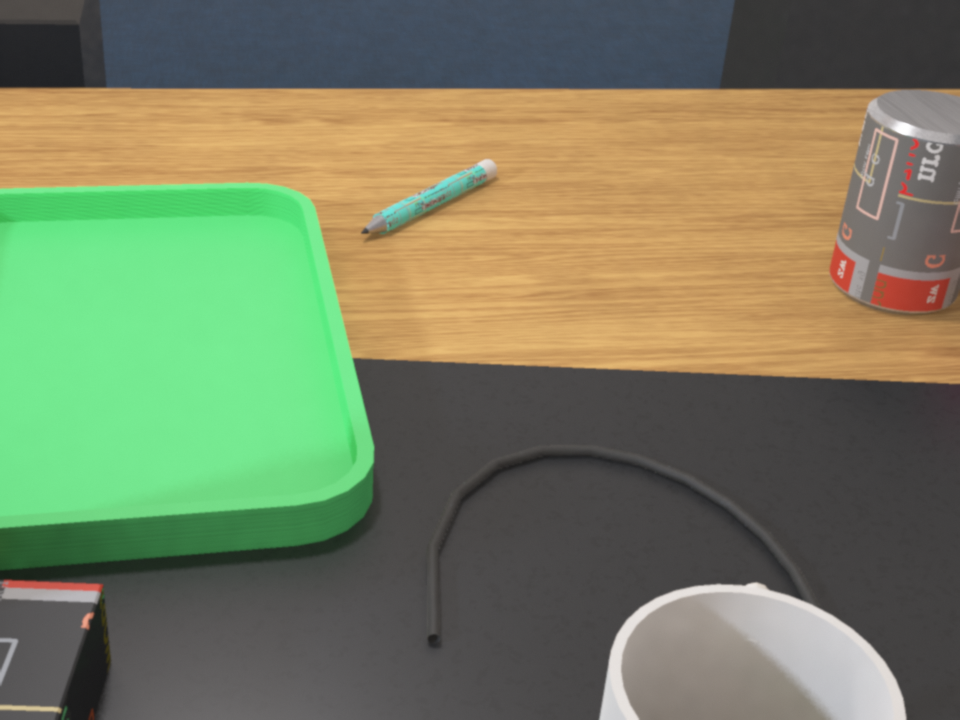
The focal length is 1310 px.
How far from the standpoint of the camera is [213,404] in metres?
0.617

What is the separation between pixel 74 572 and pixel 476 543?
161 millimetres

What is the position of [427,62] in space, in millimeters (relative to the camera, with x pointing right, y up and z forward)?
(-127, 719, 3175)

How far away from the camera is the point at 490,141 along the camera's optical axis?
3.034 feet

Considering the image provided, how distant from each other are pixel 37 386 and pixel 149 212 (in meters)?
0.185

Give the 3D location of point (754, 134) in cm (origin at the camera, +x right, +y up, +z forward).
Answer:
(20.3, 16.7, 97.1)

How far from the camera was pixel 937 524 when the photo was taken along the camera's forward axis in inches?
22.92

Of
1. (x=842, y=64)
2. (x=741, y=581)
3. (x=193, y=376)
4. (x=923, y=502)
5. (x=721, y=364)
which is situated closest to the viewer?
(x=741, y=581)

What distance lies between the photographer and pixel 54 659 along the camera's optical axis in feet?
1.396

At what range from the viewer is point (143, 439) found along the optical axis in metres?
0.590

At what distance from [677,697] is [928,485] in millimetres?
264

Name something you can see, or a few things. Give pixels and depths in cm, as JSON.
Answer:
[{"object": "marker", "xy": [431, 198], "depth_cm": 81.3}]

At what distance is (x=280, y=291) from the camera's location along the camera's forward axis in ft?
2.338

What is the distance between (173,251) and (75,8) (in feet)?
3.278

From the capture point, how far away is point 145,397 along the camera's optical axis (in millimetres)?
618

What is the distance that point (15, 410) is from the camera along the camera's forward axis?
60.2cm

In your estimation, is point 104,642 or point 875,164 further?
point 875,164

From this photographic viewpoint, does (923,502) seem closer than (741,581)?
No
